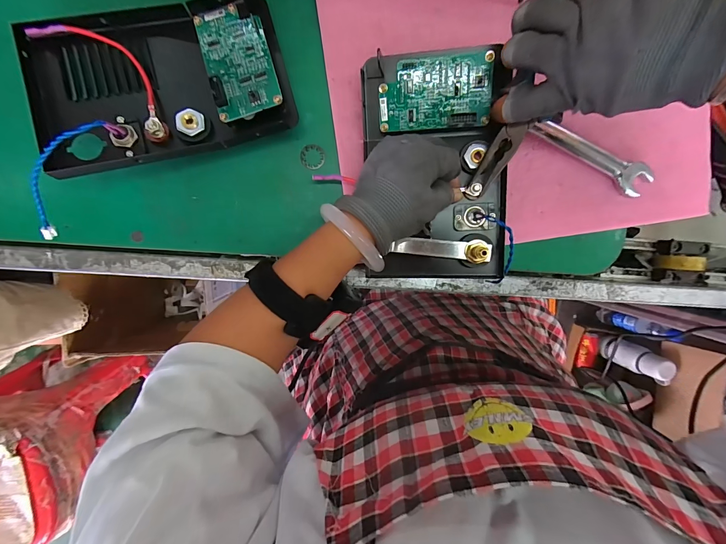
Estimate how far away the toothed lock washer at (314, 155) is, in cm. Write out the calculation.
Endpoints: (312, 143), (312, 170)
Real size ≈ 2.6 cm
Apparent size = 170 - 143 = 27 px
Focal length ≈ 320 px
Depth = focal length · real size / apparent size = 320 · 2.6 / 27 = 30.8 cm
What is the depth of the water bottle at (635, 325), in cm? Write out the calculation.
Endpoints: (596, 313), (683, 341)
Real size ≈ 27.8 cm
Apparent size = √((683 - 596)² + (341 - 313)²) = 91 px
Depth = focal length · real size / apparent size = 320 · 27.8 / 91 = 97.8 cm
